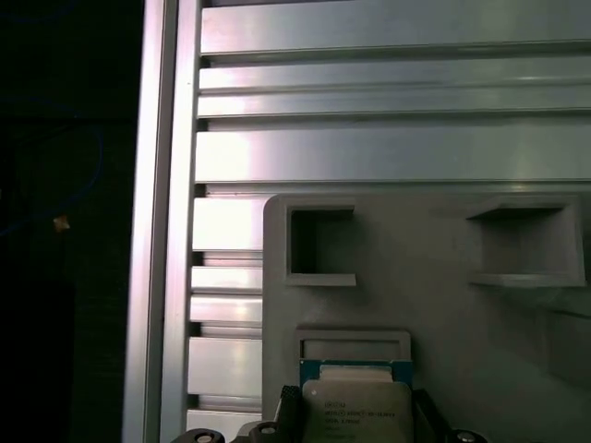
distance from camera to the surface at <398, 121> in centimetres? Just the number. 20.4
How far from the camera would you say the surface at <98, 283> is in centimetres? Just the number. 119.9
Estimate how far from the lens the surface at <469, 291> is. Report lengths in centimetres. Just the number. 19.4
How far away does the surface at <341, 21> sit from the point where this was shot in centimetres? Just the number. 21.0
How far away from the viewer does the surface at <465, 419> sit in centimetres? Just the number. 19.1
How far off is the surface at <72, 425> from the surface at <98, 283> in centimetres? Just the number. 46.5
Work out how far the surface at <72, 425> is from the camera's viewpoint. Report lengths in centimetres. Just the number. 117.3
